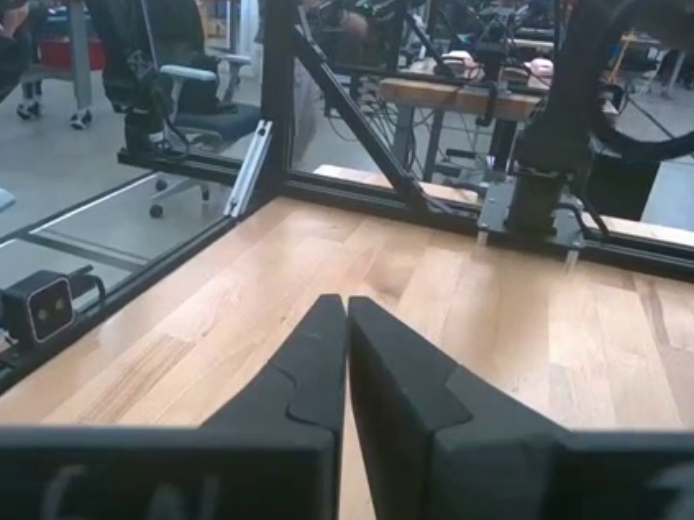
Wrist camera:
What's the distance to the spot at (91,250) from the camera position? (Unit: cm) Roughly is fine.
Around 230cm
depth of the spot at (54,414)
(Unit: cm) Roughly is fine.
Around 36cm
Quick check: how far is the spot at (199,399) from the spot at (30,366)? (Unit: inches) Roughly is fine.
Around 5in
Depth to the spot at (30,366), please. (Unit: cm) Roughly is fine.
Around 39cm
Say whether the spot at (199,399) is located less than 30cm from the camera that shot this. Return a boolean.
False
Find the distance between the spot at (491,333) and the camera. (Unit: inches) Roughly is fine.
Around 20in
